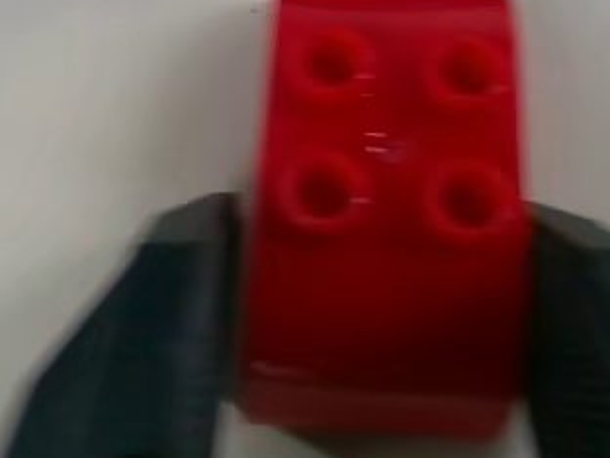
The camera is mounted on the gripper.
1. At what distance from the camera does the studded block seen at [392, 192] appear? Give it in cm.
8.7
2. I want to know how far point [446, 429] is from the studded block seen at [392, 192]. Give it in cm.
2.8
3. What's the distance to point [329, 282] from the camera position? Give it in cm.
8.7
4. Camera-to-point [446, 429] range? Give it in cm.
9.0
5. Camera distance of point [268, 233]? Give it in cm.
8.8
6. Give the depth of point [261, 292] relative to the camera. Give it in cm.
8.8
